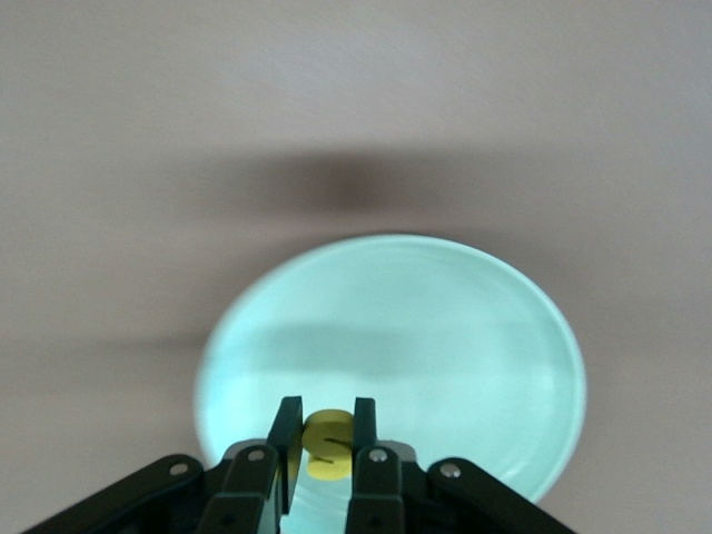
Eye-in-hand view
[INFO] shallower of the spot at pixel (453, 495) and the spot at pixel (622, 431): spot at pixel (453, 495)
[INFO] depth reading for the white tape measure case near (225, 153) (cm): not in the image
